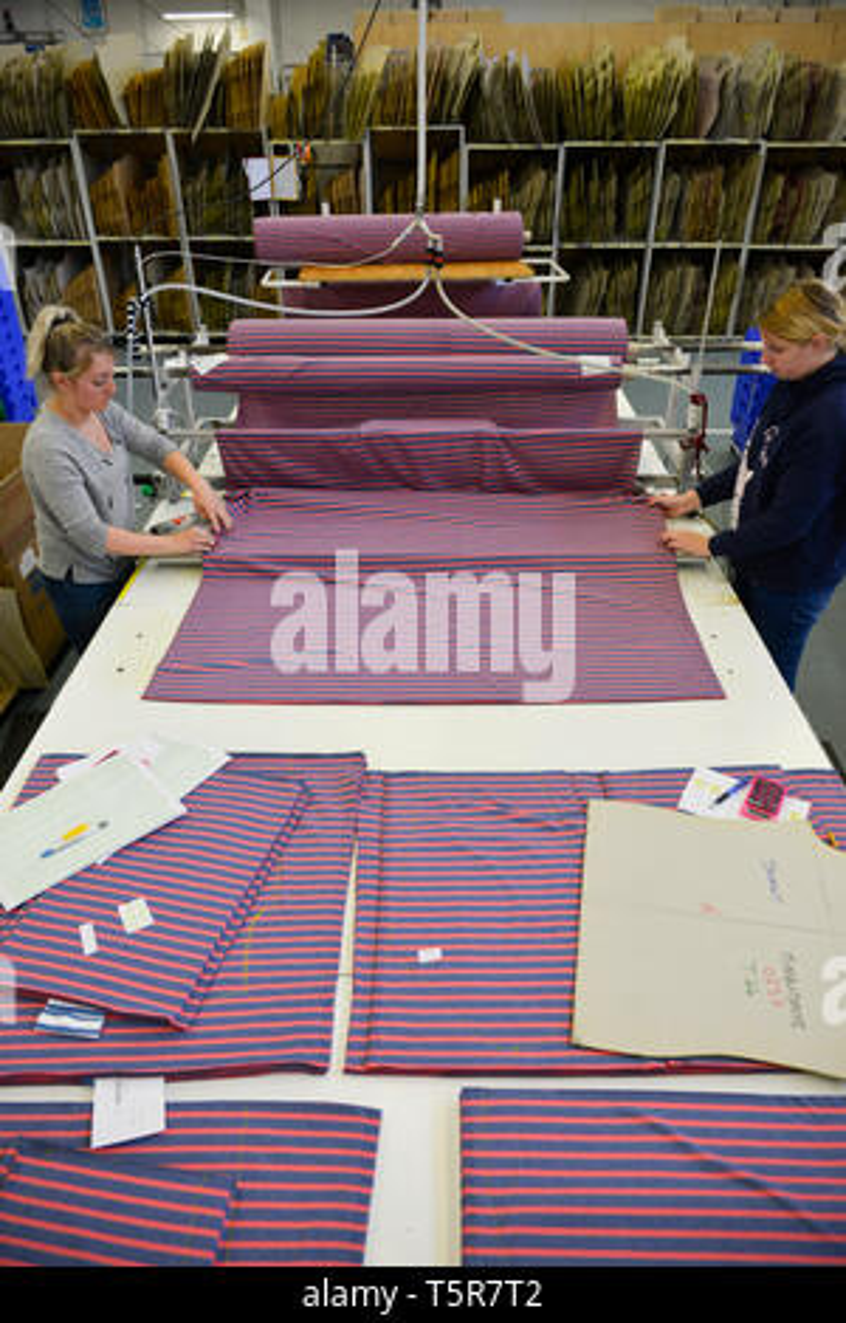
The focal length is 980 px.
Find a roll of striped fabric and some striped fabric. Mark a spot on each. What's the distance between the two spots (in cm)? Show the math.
Roll of striped fabric: pixel (432, 455), depth ~ 352.0 cm
Striped fabric: pixel (415, 562), depth ~ 320.5 cm
Gap in the image plane ~ 42.2 cm
Depth gap = 352.0 - 320.5 = 31.5 cm
Straight-line distance = sqrt(gap in the image plane**2 + depth gap**2) = sqrt(42.2**2 + 31.5**2) = 52.7 cm
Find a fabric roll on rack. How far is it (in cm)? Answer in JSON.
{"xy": [387, 238], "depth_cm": 469.3}
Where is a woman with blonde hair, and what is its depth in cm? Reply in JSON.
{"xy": [94, 475], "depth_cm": 302.7}
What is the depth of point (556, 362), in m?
3.65
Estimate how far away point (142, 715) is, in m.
2.73
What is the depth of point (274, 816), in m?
2.36
